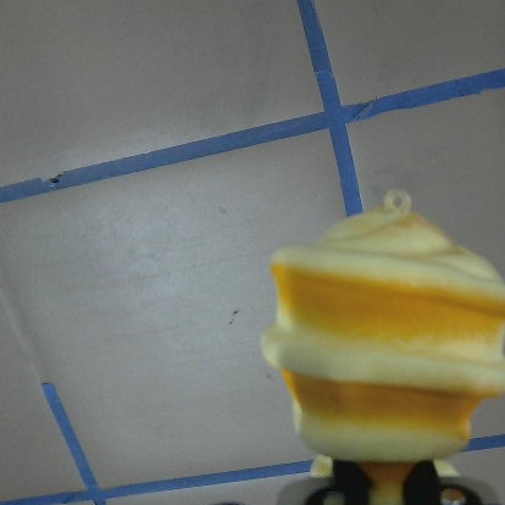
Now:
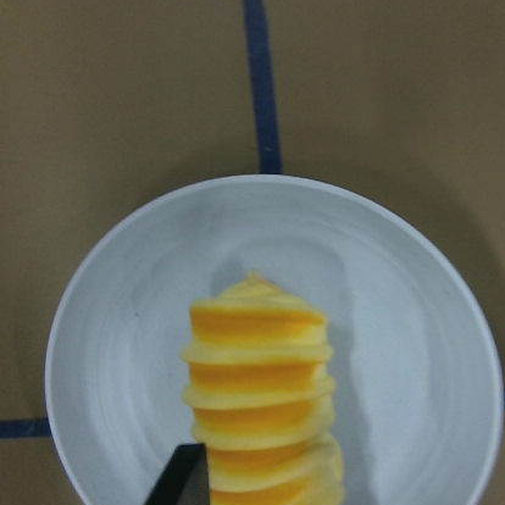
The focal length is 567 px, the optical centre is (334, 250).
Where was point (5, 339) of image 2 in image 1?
out of view
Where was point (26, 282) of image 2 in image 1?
out of view
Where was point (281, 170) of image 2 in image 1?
out of view
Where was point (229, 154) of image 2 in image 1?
out of view
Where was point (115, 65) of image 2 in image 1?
out of view
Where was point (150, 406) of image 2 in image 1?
out of view
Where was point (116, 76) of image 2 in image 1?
out of view
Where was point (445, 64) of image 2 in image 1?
out of view
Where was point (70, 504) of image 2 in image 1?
out of view
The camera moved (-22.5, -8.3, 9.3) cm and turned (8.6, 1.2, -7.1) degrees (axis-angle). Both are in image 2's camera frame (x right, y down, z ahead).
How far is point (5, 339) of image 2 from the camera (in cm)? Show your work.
Match in image 1: out of view, so can't triangulate
Estimated depth ~ 28.3 cm
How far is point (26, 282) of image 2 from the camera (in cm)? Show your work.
Match in image 1: out of view, so can't triangulate
Estimated depth ~ 27.6 cm
